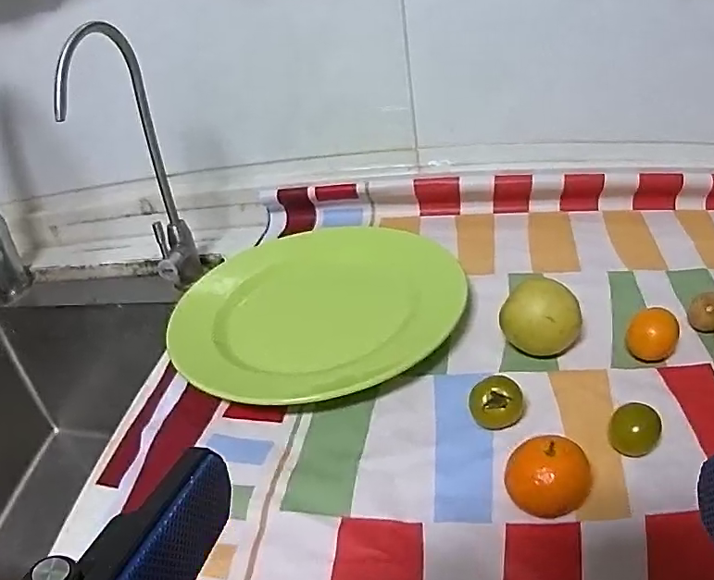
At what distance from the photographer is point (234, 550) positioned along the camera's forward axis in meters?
0.261

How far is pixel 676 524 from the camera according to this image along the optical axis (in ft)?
0.727

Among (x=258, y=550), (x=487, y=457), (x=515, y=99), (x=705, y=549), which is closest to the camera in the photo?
(x=705, y=549)

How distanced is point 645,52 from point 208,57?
41.1cm

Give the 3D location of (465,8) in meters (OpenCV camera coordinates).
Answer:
(0.086, -0.245, 0.445)

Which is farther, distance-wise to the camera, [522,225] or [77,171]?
[77,171]

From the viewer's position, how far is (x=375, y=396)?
34.1 cm

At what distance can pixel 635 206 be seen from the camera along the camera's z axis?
48.5cm

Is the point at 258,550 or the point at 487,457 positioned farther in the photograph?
the point at 487,457

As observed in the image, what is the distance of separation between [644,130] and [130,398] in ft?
1.972

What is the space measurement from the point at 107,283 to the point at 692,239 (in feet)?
1.902

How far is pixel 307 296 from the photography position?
0.440 metres

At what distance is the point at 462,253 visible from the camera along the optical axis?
1.531ft

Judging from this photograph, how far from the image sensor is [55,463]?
630 millimetres

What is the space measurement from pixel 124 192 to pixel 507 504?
1.772 ft

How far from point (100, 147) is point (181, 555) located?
608 mm

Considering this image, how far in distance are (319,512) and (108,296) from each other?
38.0 centimetres

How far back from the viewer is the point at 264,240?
561mm

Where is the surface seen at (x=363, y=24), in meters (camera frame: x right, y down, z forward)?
(-0.002, -0.237, 0.471)

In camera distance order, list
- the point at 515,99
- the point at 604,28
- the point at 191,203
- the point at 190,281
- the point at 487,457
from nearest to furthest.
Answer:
the point at 487,457 < the point at 604,28 < the point at 515,99 < the point at 190,281 < the point at 191,203

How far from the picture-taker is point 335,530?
0.862 ft

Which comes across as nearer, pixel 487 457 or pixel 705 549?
pixel 705 549

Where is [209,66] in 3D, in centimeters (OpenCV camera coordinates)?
(-15.2, -21.7, 52.1)
